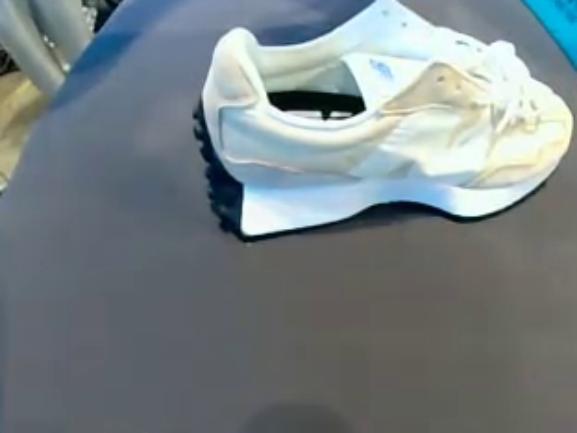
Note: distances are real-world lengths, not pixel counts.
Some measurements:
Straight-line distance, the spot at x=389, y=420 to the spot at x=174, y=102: 31.5 centimetres.
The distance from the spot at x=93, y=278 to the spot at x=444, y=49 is 28.1 centimetres.
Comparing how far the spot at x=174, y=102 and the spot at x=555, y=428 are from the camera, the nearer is the spot at x=555, y=428.
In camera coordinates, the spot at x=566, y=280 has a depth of 23.3 centimetres.
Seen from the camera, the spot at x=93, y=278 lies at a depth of 24.8 centimetres.
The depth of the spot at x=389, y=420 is 18.9 centimetres.
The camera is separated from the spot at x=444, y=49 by 22.4 centimetres.
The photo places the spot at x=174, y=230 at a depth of 26.5 centimetres.
